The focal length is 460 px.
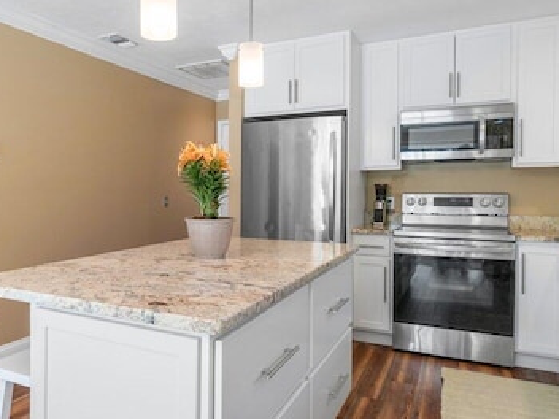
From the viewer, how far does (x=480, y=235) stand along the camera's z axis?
11.0 ft

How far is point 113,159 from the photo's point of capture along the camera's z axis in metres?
3.79

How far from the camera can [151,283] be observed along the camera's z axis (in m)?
1.37

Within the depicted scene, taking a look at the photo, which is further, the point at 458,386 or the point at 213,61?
the point at 213,61

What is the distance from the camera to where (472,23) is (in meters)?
3.47

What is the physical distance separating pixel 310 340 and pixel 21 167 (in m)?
2.36

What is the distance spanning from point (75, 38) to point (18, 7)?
1.77 feet

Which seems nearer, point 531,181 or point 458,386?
point 458,386

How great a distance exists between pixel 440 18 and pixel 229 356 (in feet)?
9.94

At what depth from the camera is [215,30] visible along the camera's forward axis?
338 cm

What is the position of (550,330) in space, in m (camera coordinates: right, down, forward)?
(1.73, 0.79, 3.27)

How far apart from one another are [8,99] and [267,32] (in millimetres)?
1939

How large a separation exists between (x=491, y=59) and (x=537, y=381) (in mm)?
2215

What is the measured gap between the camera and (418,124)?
3663mm

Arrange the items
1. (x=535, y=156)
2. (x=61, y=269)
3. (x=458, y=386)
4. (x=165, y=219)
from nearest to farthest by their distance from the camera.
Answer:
1. (x=61, y=269)
2. (x=458, y=386)
3. (x=535, y=156)
4. (x=165, y=219)

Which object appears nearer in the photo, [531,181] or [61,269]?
[61,269]

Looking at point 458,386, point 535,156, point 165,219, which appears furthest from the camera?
point 165,219

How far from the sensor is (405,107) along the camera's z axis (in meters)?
3.73

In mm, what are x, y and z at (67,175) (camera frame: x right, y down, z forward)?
(-1650, -265, 3341)

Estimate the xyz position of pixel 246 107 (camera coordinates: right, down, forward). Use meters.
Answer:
(-0.29, -0.87, 3.85)

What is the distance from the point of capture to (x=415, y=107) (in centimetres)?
370

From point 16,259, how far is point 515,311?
3.41m

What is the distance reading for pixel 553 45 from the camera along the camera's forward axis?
11.3 feet
